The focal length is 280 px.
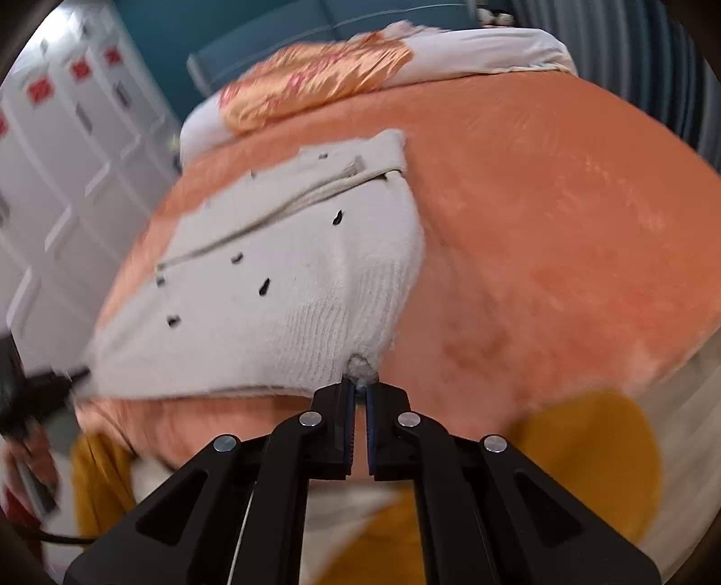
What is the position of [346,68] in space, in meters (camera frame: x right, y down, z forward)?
(-0.048, -0.762, 0.722)

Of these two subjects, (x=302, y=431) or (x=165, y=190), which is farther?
(x=165, y=190)

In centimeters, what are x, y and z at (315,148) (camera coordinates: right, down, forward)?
(-9.7, -31.5, 54.8)

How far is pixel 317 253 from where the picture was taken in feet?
0.986

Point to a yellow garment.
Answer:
(588, 456)

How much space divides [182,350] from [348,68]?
95.4 centimetres

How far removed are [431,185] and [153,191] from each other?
6.110 feet

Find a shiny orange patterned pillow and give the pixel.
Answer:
(316, 83)

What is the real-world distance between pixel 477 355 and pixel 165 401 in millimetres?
379

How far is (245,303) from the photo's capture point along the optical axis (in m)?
0.292

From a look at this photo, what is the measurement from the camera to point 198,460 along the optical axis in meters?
0.059

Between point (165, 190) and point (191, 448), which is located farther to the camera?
point (165, 190)

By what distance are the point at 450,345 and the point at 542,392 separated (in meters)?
0.091

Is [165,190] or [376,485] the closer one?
[376,485]

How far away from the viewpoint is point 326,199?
38.6cm

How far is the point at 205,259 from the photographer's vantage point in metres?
0.398

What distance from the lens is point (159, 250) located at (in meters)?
0.563

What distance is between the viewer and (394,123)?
0.541 metres

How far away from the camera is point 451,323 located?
24.1cm
